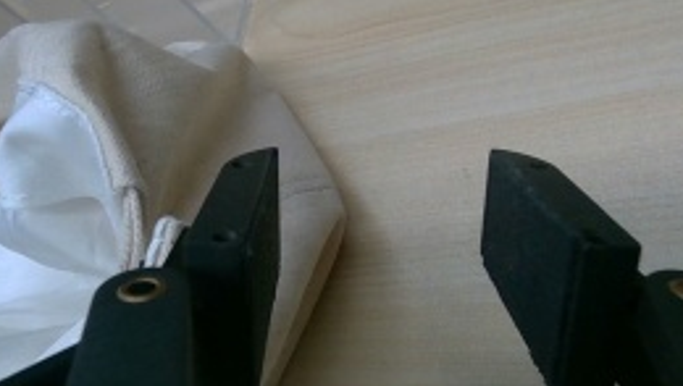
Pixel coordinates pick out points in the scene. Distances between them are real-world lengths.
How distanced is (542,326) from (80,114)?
0.086 m

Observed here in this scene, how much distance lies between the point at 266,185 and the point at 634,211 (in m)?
0.097

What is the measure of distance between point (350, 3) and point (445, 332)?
132 mm

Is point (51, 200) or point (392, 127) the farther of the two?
point (392, 127)

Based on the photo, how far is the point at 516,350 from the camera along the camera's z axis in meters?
0.142

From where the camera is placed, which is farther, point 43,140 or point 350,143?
point 350,143

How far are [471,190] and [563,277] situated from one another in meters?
0.093

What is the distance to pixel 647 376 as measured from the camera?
64mm

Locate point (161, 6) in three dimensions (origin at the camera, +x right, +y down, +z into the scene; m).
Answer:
(-0.072, -0.075, 0.222)

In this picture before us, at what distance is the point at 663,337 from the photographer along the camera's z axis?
63 millimetres

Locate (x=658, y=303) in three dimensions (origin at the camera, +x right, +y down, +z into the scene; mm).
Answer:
(37, 13, 68)

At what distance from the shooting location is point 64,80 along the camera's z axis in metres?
0.111

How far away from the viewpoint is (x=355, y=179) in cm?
18.6

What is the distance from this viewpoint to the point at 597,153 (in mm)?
152

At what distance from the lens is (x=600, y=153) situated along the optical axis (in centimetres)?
15.1

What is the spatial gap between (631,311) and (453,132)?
10.9 centimetres

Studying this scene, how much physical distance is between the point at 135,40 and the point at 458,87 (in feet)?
0.321

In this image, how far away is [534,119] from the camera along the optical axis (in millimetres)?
164

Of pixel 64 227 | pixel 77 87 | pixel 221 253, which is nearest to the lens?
pixel 221 253

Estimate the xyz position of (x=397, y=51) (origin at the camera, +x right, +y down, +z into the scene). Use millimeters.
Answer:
(20, -50, 199)

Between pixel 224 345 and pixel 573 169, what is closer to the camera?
pixel 224 345

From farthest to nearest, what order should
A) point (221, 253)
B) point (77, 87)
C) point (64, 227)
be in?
point (64, 227) > point (77, 87) > point (221, 253)

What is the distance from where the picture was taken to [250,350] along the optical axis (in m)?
0.076
